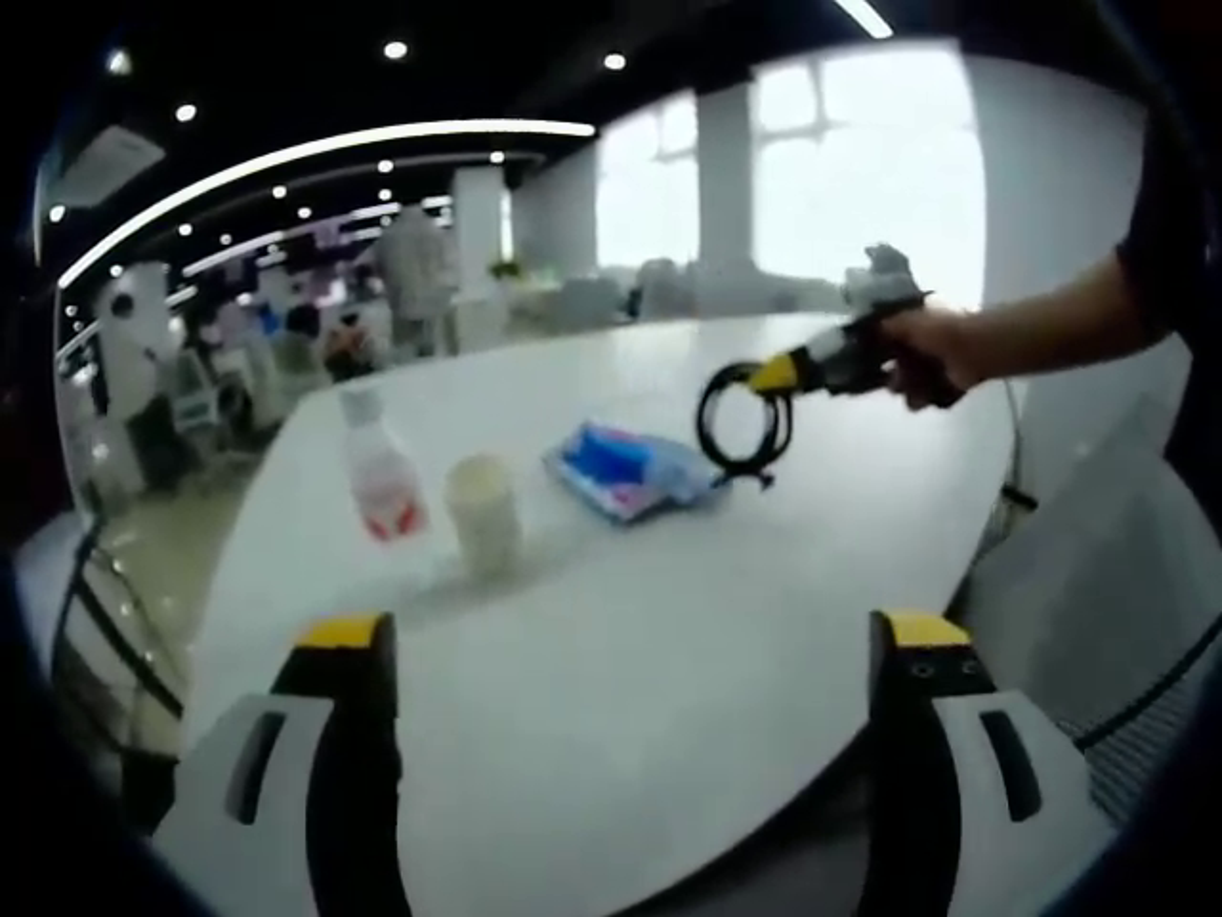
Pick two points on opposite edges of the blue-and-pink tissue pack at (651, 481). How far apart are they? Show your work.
True span ≈ 19.9 cm
Edge pixels: (546, 460), (714, 494)
Span in the image = sqrt((714 - 546)^2 + (494 - 460)^2) = 171 px
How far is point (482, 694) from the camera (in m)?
0.22
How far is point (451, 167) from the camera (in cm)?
429.3
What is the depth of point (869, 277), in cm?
28.2
